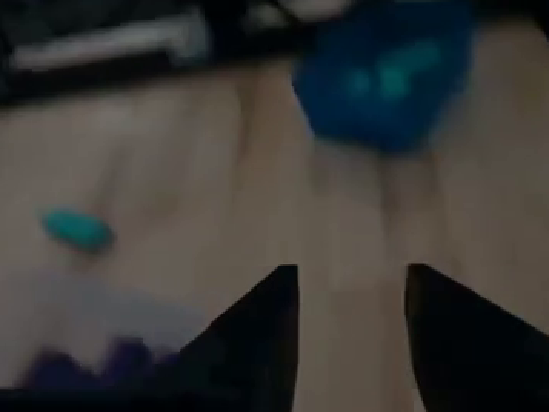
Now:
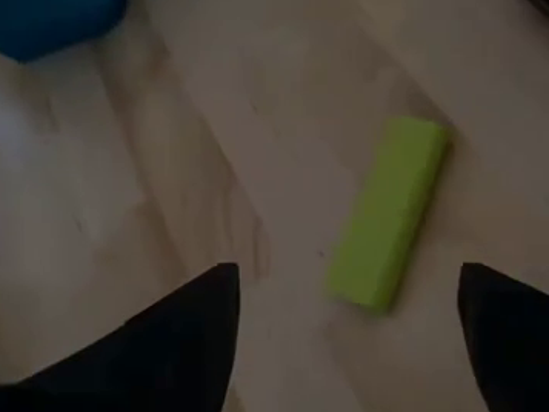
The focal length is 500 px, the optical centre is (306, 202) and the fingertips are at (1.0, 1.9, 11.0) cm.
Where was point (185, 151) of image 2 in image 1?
[434, 266]
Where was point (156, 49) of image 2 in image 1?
[432, 186]
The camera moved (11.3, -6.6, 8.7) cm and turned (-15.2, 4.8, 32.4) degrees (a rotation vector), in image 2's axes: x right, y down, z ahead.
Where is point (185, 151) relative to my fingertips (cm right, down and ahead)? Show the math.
Match in image 1: (434, 266)
Lens distortion: small
With the camera's turn undone = (434, 266) rotated by (15.2, -4.8, -32.4) degrees = (372, 72)
Disparity in x = 372 - 185 = 187 px
Pixels from centre = 372 - 306 = 66 px
Depth = (focal length * move right - pixels from centre * move ahead) / disparity = (500 * 11.3 - 66 * 8.7) / 187 = (5650 - 574.2) / 187 = 5075.8 / 187 = 27.1 cm
Right of the camera = (x - centre x) * depth / focal length = (185 - 306) * 27.1 / 500 = -6.6 cm
Down from the camera = (y - centre y) * depth / focal length = (151 - 202) * 27.1 / 500 = -2.8 cm
Offset = (right, down, depth) - fingertips = (-6.6, -2.8, 27.1) - (1.0, 1.9, 11.0) = (-7.6, -4.7, 16.1) cm
If I closed now, would that point be between the fingertips? no
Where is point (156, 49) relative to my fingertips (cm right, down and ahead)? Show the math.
Match in image 1: (432, 186)
Lens distortion: small
With the camera's turn undone = (432, 186) rotated by (15.2, -4.8, -32.4) degrees = (329, -1)
Disparity in x = 329 - 156 = 173 px
Pixels from centre = 329 - 306 = 23 px
Depth = (focal length * move right - pixels from centre * move ahead) / disparity = (500 * 11.3 - 23 * 8.7) / 173 = (5650 - 200.1) / 173 = 5449.9 / 173 = 31.5 cm
Right of the camera = (x - centre x) * depth / focal length = (156 - 306) * 31.5 / 500 = -9.4 cm
Down from the camera = (y - centre y) * depth / focal length = (49 - 202) * 31.5 / 500 = -9.6 cm
Offset = (right, down, depth) - fingertips = (-9.4, -9.6, 31.5) - (1.0, 1.9, 11.0) = (-10.4, -11.5, 20.5) cm
If I closed now, would that point be between the fingertips? no
